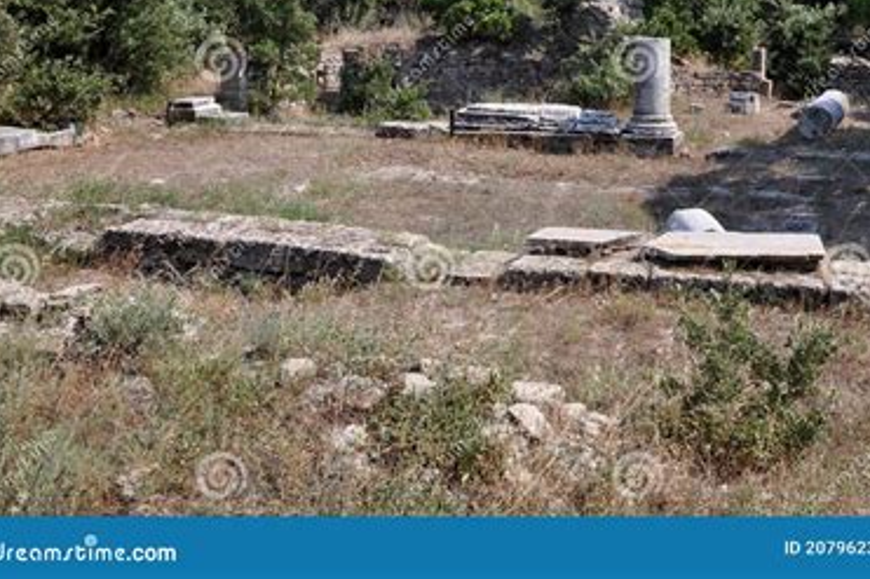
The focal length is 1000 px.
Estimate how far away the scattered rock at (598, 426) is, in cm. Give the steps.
Edge pixels: (581, 426), (616, 426)
Physical size ≈ 14.5 cm
Apparent size = 616 − 581 = 35 px
Distance = focal length × physical size ÷ apparent size = 1000 × 14.5 ÷ 35 = 414.3 cm
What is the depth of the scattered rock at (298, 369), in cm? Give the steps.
Edge pixels: (279, 371), (317, 367)
Physical size ≈ 17.2 cm
Apparent size = √((317 − 279)² + (371 − 367)²) = 38 px
Distance = focal length × physical size ÷ apparent size = 1000 × 17.2 ÷ 38 = 452.6 cm
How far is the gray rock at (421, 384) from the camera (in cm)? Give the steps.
Edge pixels: (402, 384), (436, 384)
Physical size ≈ 14.4 cm
Apparent size = 436 − 402 = 34 px
Distance = focal length × physical size ÷ apparent size = 1000 × 14.4 ÷ 34 = 423.5 cm
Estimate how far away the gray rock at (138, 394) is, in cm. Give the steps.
Edge pixels: (141, 375), (141, 413)
Physical size ≈ 16.3 cm
Apparent size = 413 − 375 = 38 px
Distance = focal length × physical size ÷ apparent size = 1000 × 16.3 ÷ 38 = 428.9 cm
